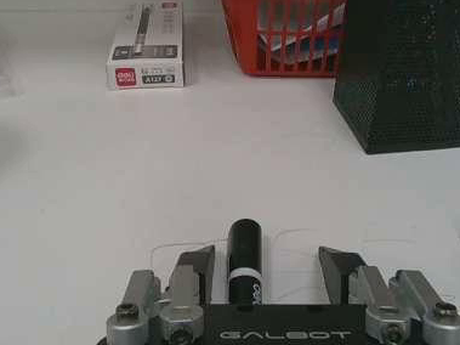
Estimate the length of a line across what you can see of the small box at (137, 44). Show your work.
True size ~ 5.7 cm
Opposite edges: (111, 45), (183, 43)
Apparent size = sqrt((183 - 111)**2 + (45 - 43)**2) = 72 px
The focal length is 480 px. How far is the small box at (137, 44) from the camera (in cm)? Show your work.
Distance from the camera = focal length * true size / apparent size = 480 * 5.7 / 72 = 38.0 cm
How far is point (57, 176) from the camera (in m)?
0.280
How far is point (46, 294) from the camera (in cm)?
21.1
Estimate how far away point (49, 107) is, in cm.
34.6
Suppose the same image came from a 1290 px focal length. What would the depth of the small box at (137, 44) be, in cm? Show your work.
Distance from the camera = focal length * true size / apparent size = 1290 * 5.7 / 72 = 102.1 cm
